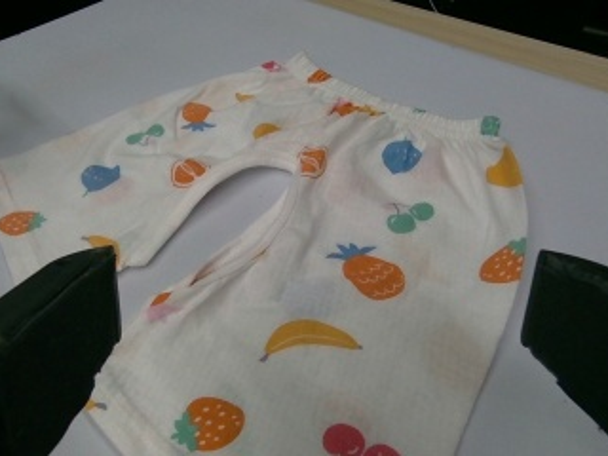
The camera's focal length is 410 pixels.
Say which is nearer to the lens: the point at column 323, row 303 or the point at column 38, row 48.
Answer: That would be the point at column 323, row 303.
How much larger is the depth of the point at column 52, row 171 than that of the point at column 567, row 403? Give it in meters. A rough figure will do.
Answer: 0.11 meters, approximately.
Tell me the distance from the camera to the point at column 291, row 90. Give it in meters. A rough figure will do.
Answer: Its depth is about 0.33 meters.
